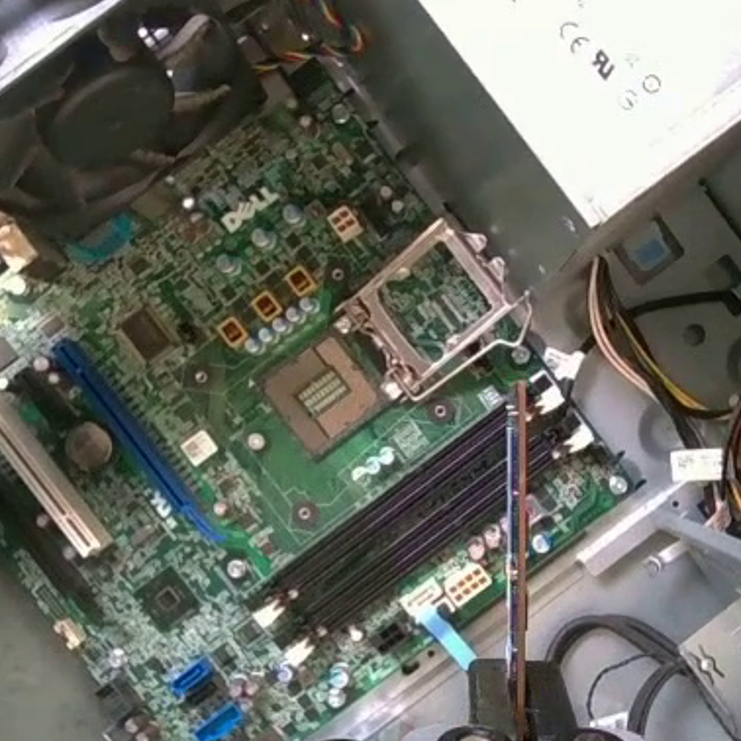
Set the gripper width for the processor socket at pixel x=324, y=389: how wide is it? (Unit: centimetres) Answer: 4.0
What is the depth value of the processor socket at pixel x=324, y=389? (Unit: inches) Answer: 13.4
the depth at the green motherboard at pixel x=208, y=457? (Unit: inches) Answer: 13.4
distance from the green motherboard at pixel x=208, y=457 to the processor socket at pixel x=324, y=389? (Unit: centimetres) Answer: 6.0
